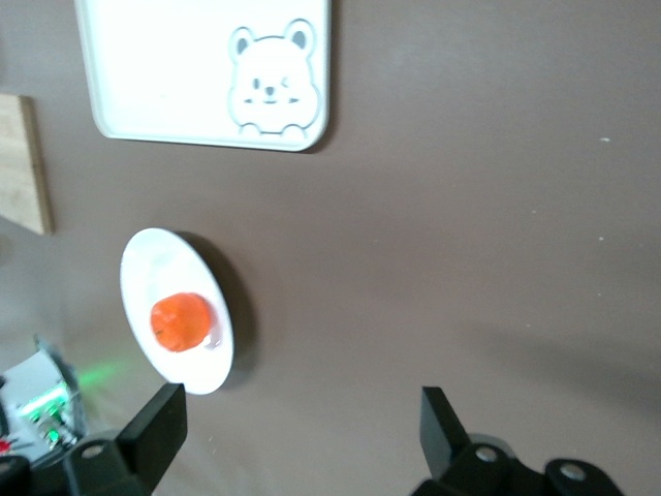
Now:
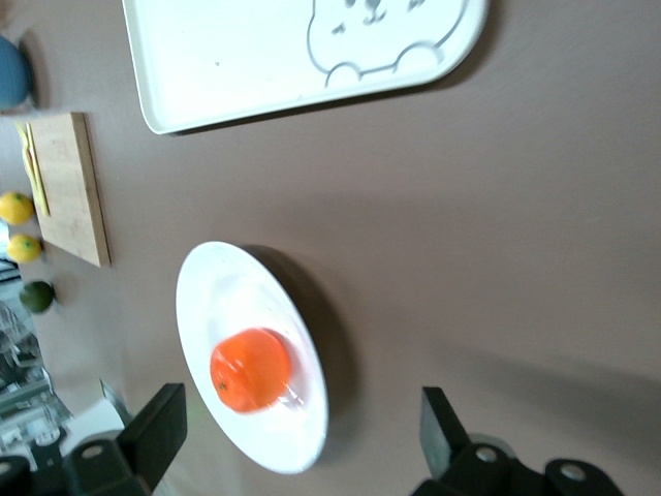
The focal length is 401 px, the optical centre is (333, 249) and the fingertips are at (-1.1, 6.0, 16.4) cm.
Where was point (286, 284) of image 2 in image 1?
[209, 263]
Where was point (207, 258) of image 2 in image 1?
[149, 240]
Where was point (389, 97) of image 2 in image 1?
[277, 152]
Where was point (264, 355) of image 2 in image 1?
[192, 312]
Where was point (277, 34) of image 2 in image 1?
[207, 91]
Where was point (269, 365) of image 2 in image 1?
[195, 318]
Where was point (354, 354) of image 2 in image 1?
[253, 312]
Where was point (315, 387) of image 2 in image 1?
[225, 334]
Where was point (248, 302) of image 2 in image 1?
[180, 273]
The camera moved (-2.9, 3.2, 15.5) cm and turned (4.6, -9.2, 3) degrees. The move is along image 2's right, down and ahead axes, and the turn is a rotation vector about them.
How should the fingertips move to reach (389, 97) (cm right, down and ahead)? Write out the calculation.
Same point in image 1: (277, 152)
Lens distortion: small
Without the rotation = (277, 152) rotated by (-4.6, 9.2, -3) degrees = (338, 188)
Parallax in y = 188 - 97 = 91 px
Pixels from centre = 188 - 249 = -61 px
Depth = (focal length * move down - pixels from centre * move ahead) / parallax = (401 * 3.2 - (-61) * 15.5) / 91 = (1283.2 - (-945.5)) / 91 = 2228.7 / 91 = 24.5 cm
Right of the camera = (x - centre x) * depth / focal length = (389 - 333) * 24.5 / 401 = 3.4 cm
Down from the camera = (y - centre y) * depth / focal length = (97 - 249) * 24.5 / 401 = -9.3 cm
From the fingertips = (right, down, depth) - fingertips = (3.4, -9.3, 24.5) - (-1.1, 6.0, 16.4) = (4.5, -15.3, 8.1) cm
Between the fingers? no
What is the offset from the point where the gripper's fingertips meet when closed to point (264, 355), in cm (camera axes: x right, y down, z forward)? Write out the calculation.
Same point in image 1: (192, 312)
Lens distortion: small
Without the rotation = (192, 312) rotated by (-4.6, 9.2, -3) degrees = (264, 348)
Parallax in y = 348 - 355 = -7 px, too small to triangulate
Estimated depth ~ 34.0 cm
Right of the camera = (x - centre x) * depth / focal length = (264 - 333) * 34.0 / 401 = -5.9 cm
Down from the camera = (y - centre y) * depth / focal length = (355 - 249) * 34.0 / 401 = 9.0 cm
From the fingertips = (right, down, depth) - fingertips = (-5.9, 9.0, 34.0) - (-1.1, 6.0, 16.4) = (-4.8, 3.0, 17.6) cm
Between the fingers? no
